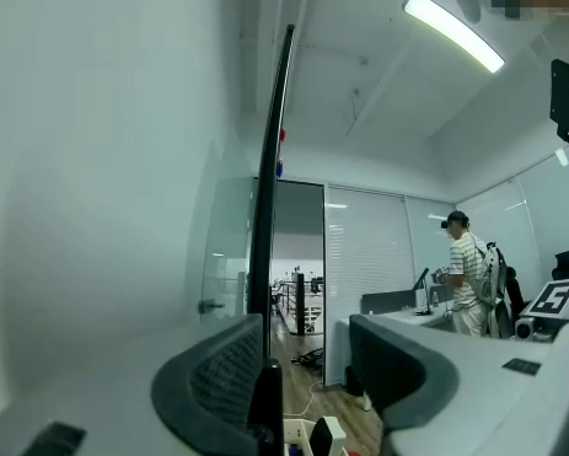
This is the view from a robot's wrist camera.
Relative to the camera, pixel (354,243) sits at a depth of 1.99 m.
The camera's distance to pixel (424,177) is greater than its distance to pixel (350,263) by 0.35 m.
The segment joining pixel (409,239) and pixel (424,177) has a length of 1.08 m.
